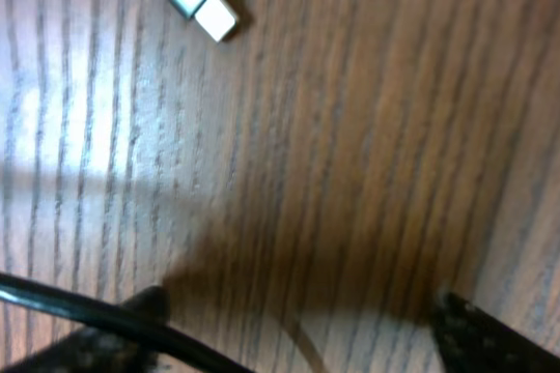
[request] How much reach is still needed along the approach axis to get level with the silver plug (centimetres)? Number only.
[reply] 1.1
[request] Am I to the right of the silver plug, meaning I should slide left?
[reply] Yep.
